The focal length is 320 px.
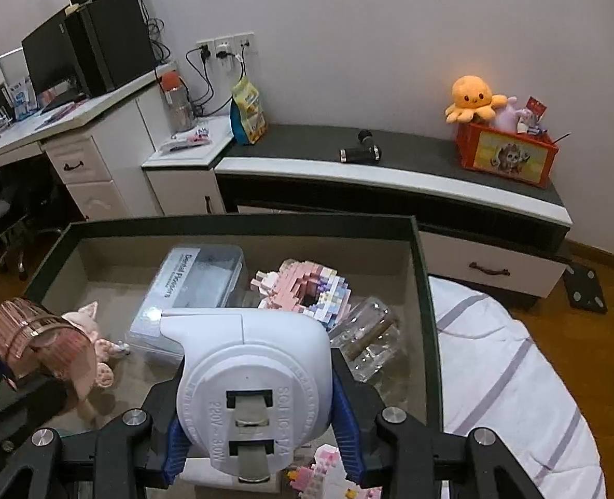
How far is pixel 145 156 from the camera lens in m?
1.061

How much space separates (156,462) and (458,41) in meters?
1.204

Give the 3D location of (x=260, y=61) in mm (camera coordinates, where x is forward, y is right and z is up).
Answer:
(1054, -149, 713)

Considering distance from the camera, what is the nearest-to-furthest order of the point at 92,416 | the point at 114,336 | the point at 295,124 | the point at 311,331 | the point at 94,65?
1. the point at 311,331
2. the point at 92,416
3. the point at 114,336
4. the point at 94,65
5. the point at 295,124

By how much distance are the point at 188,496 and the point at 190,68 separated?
1379 mm

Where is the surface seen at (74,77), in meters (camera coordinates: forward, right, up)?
(1.030, -1.022, 0.843)

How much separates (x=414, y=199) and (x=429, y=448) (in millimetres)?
893

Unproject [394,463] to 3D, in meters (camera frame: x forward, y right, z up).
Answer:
(0.060, 0.022, -0.048)

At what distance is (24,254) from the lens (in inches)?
55.74

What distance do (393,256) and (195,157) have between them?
964 millimetres

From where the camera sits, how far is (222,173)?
3.290ft

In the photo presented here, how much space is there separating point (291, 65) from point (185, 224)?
1.054m

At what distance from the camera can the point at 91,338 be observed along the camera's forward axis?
0.564 feet

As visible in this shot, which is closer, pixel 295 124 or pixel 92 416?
pixel 92 416

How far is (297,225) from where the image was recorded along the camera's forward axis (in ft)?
0.704

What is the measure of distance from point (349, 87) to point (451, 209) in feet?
1.842

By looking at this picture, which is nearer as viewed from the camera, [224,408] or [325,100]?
[224,408]

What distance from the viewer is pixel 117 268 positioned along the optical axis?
0.821ft

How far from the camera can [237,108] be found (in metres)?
1.010

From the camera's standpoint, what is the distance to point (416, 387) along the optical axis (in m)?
0.149

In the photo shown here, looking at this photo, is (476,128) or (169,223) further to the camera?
(476,128)

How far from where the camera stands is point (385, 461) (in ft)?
0.213

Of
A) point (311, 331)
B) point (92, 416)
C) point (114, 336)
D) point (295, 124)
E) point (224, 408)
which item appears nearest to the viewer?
point (224, 408)
